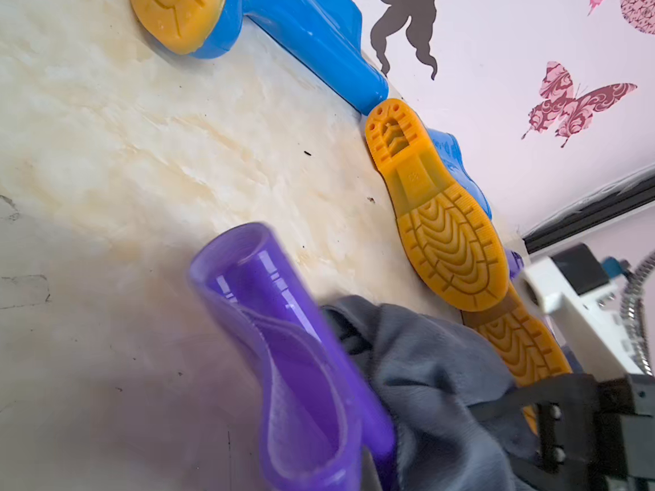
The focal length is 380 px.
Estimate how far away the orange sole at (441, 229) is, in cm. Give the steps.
Actual size ≈ 23.4 cm
Edge pixels: (366, 121), (494, 305)
Size in the image = √((494 - 366)² + (305 - 121)²) = 224 px
Distance = focal length · actual size / size in the image = 380 · 23.4 / 224 = 39.7 cm
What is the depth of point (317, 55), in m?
0.40
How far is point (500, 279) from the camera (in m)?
0.37
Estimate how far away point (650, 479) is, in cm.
18.1
